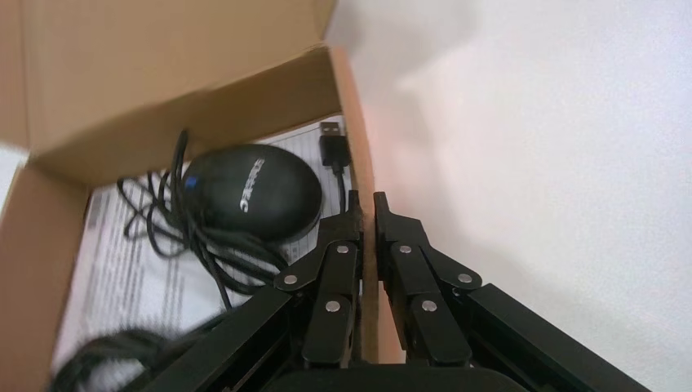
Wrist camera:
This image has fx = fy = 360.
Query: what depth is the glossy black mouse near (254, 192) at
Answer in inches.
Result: 7.8 inches
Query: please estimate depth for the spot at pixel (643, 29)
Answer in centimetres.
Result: 19.8 centimetres
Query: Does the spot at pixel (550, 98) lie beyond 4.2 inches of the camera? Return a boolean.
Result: true
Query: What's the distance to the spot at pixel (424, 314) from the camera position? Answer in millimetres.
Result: 86 millimetres
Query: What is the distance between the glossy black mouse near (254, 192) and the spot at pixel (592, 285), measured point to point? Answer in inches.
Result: 7.1 inches
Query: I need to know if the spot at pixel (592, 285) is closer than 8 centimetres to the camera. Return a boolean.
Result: false
